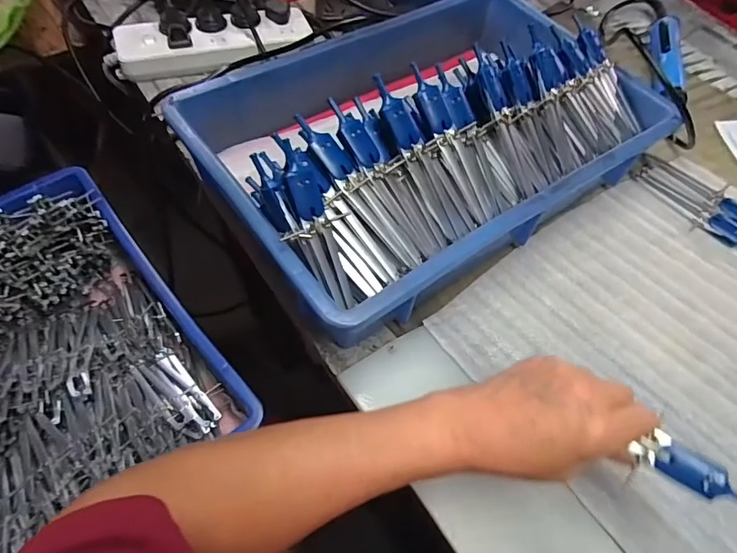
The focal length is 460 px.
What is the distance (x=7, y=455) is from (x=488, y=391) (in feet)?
1.55

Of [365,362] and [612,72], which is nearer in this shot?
[365,362]

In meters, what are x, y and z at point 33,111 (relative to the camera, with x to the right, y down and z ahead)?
(-0.858, -0.422, 1.250)

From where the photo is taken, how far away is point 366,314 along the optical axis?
327 mm

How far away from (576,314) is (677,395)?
0.10m

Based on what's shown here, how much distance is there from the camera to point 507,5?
1.867 feet

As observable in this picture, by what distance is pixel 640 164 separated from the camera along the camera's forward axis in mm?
529

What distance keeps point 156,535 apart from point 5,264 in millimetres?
464

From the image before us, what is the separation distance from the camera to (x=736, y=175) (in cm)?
53.0

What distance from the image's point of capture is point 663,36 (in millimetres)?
622

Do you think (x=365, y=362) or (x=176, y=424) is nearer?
(x=365, y=362)

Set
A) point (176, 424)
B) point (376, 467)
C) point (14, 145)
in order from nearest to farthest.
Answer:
1. point (376, 467)
2. point (176, 424)
3. point (14, 145)

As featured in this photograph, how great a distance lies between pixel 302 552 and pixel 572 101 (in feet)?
1.58

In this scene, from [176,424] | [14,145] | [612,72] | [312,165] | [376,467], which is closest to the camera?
[376,467]

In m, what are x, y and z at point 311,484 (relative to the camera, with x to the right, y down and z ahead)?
(-0.029, 0.109, 0.240)

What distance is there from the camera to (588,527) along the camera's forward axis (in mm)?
307

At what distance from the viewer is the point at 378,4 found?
27.10 inches

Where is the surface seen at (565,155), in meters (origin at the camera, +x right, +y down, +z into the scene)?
(0.193, -0.118, 0.448)

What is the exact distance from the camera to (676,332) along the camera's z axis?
1.336ft

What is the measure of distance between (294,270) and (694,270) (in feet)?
1.30

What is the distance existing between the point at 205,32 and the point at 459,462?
56.7 cm

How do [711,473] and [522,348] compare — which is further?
[522,348]

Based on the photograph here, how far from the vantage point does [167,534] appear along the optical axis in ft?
0.69
